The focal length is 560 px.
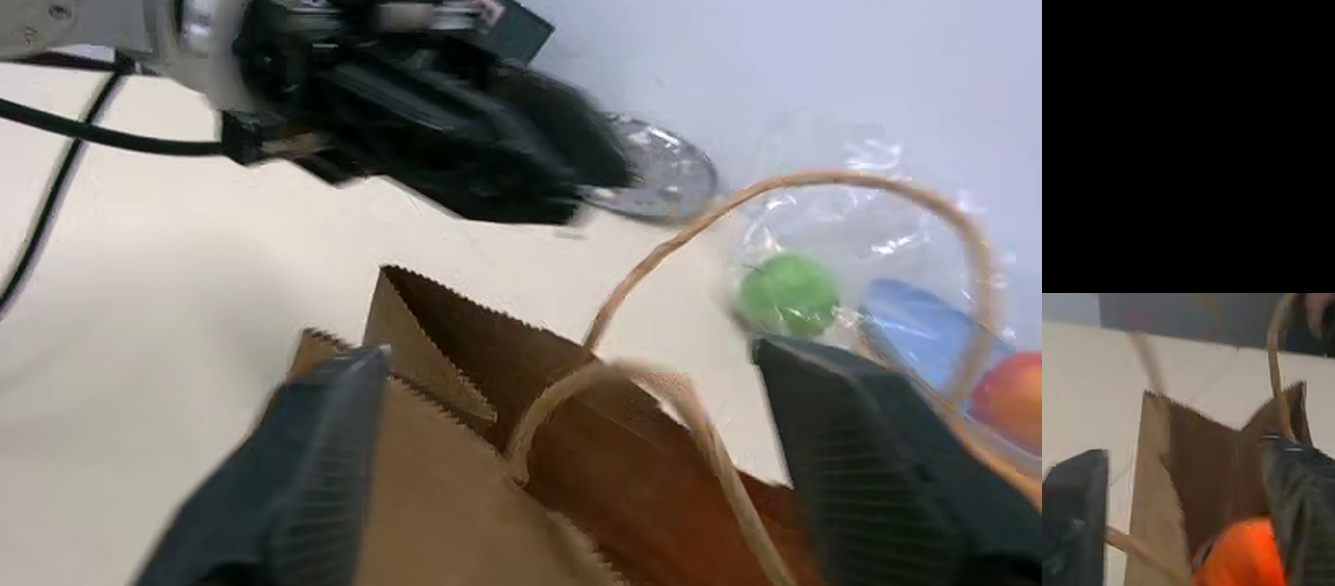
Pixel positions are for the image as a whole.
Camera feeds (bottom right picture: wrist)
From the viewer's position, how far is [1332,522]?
0.074 metres

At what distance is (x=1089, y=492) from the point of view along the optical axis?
0.263 feet

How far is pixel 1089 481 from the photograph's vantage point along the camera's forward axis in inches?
3.28

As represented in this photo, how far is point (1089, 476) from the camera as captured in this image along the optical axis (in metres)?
0.085

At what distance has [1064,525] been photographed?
0.239 ft
